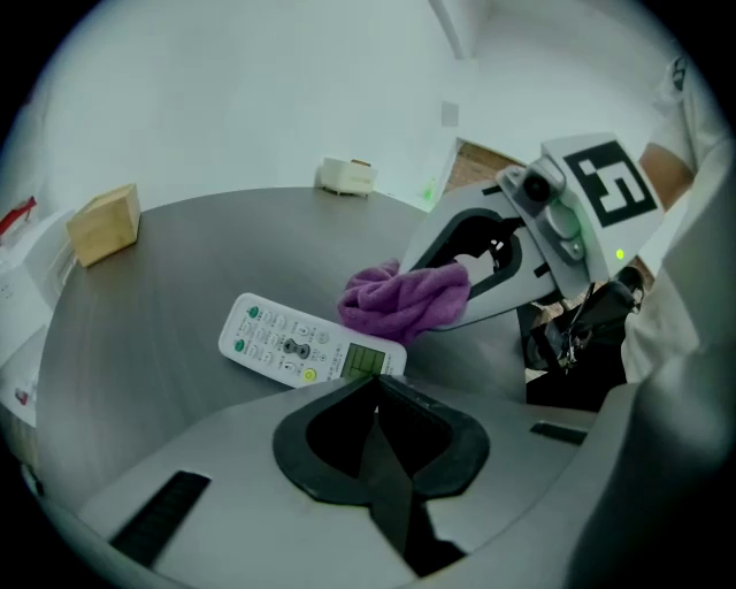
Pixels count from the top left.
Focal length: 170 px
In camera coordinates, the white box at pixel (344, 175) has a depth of 56.9 cm.
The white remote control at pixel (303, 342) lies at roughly 10.6 cm from the camera.
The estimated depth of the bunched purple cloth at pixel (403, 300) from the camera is 10.3 cm.
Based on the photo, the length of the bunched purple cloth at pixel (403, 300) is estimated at 8.3 cm.
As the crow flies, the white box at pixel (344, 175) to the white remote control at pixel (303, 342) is 65.9 cm.
